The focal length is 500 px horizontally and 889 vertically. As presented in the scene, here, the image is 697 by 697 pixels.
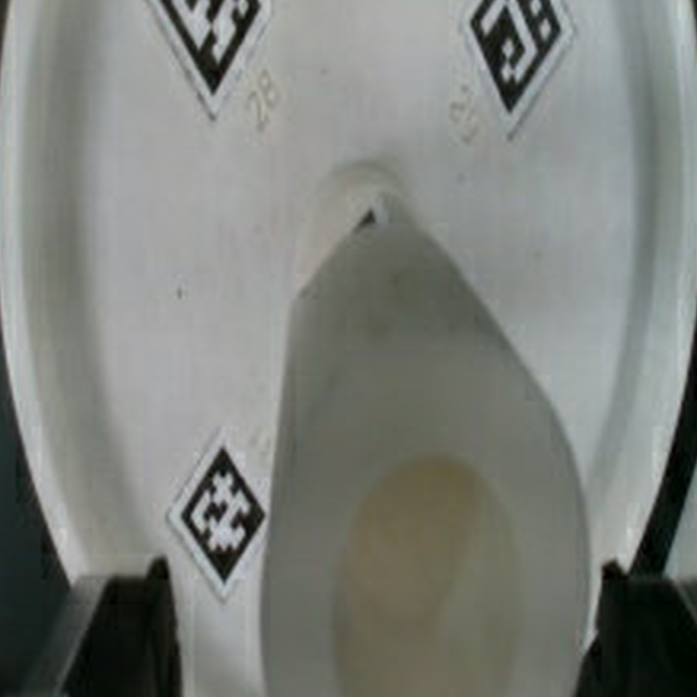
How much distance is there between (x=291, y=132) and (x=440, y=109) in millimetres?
47

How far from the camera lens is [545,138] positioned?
0.162 metres

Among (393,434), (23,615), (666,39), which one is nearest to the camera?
(393,434)

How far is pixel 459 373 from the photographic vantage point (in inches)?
3.07

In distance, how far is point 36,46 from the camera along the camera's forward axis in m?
0.146

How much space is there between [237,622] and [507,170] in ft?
0.419

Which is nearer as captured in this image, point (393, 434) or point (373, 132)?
point (393, 434)

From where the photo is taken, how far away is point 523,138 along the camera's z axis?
0.531ft

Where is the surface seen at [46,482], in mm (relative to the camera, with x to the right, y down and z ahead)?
(-96, 24, 161)

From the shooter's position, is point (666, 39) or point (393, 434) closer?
point (393, 434)

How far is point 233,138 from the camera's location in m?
0.156

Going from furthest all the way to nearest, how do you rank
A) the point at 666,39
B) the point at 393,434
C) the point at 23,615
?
the point at 23,615 > the point at 666,39 > the point at 393,434

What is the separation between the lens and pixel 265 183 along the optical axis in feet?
0.520

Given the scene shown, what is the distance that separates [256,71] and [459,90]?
63 millimetres

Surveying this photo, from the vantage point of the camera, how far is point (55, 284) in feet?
0.512

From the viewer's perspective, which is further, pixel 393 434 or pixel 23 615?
pixel 23 615

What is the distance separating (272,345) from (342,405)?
0.300 ft

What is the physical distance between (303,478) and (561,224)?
4.82 inches

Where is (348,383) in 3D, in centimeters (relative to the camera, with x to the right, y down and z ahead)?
(0.0, 0.3, 7.8)

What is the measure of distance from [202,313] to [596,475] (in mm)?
142

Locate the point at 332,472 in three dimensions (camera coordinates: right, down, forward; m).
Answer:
(-0.003, 0.011, 0.080)

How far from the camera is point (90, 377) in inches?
6.28

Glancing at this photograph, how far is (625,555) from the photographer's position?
0.603 ft
